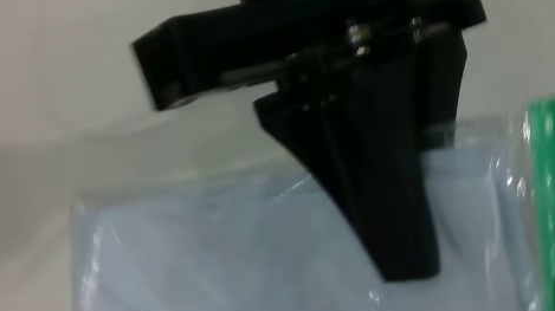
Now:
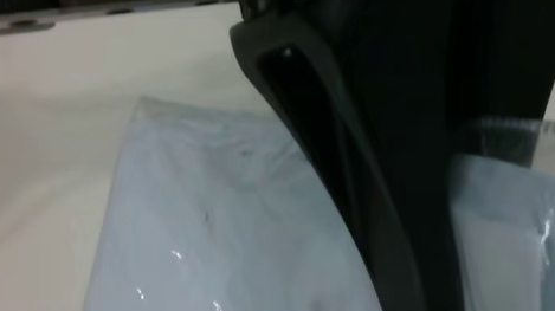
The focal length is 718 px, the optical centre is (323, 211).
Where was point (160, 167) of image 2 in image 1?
[161, 248]
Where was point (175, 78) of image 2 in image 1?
[167, 165]
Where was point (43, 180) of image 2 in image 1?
[57, 266]
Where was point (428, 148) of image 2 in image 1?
moved
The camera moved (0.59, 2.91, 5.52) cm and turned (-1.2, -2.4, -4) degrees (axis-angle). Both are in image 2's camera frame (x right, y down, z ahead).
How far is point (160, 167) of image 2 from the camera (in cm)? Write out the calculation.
Match in image 1: (161, 248)
Lens distortion: small
Without the rotation = (161, 248) rotated by (1.2, 2.4, 4) degrees = (191, 222)
Parallax in y = 222 - 167 = 55 px
Pixels from centre = 222 - 211 = 11 px
Depth = (focal length * move down - pixels from centre * move ahead) / parallax = (718 * 2.91 - 11 * 5.52) / 55 = (2089.38 - 60.72) / 55 = 2028.66 / 55 = 36.9 cm
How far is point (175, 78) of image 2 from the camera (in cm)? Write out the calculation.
Match in image 1: (167, 165)
Lens distortion: small
Without the rotation = (167, 165) rotated by (1.2, 2.4, 4) degrees = (202, 141)
Parallax in y = 141 - 78 = 63 px
Pixels from centre = 141 - 211 = -70 px
Depth = (focal length * move down - pixels from centre * move ahead) / parallax = (718 * 2.91 - (-70) * 5.52) / 63 = (2089.38 - (-386.4)) / 63 = 2475.78 / 63 = 39.3 cm
